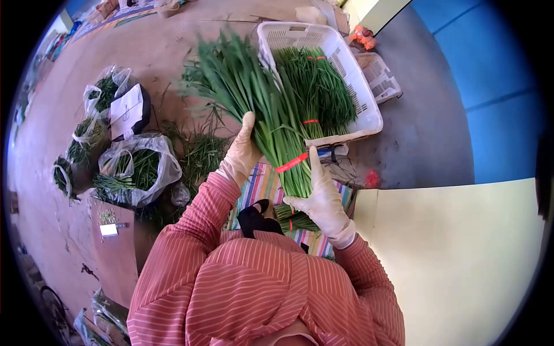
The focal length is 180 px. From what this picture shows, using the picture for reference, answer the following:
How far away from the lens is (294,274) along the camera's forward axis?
0.718 ft

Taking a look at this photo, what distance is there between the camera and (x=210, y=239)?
30.5 centimetres

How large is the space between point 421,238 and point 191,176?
1.448 metres

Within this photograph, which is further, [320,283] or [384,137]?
[384,137]

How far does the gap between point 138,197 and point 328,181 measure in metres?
1.049

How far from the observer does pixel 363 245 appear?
0.302 m

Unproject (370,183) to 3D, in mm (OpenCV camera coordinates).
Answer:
(799, 68, 1416)

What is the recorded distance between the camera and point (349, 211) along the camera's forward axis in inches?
54.93

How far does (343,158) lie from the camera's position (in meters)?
1.442

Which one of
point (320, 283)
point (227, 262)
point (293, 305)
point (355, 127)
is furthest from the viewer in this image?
point (355, 127)

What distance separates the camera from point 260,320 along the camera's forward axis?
139mm

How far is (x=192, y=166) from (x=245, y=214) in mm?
513

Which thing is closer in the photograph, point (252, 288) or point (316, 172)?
point (252, 288)

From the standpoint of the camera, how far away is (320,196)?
12.77 inches

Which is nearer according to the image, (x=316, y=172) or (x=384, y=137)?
(x=316, y=172)

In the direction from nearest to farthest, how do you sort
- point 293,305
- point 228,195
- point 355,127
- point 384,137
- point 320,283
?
point 293,305 → point 320,283 → point 228,195 → point 355,127 → point 384,137

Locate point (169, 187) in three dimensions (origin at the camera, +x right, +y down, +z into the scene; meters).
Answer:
(-0.801, 0.091, 1.115)

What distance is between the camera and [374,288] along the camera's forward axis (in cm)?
25.7

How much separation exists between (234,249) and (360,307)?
0.205m

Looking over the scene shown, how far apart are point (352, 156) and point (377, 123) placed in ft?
2.553

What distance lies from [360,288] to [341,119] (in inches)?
31.90

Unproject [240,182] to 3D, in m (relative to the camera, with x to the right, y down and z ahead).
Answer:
(-0.080, 0.014, 0.363)

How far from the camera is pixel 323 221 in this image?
31.6cm
